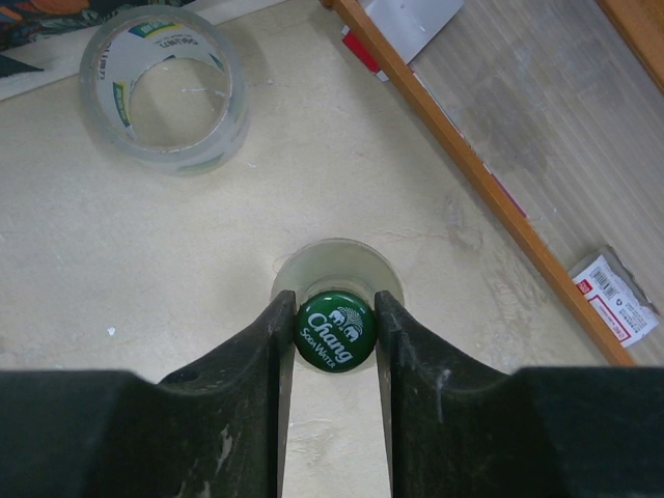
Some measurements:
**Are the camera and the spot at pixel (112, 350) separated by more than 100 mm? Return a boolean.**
True

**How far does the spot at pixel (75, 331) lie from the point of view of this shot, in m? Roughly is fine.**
About 0.28 m

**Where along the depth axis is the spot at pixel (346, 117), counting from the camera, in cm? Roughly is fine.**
About 30 cm

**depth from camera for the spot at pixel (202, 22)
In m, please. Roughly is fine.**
About 0.24 m

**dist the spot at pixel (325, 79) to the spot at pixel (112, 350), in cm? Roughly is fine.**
About 25 cm

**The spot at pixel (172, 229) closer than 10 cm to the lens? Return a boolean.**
False

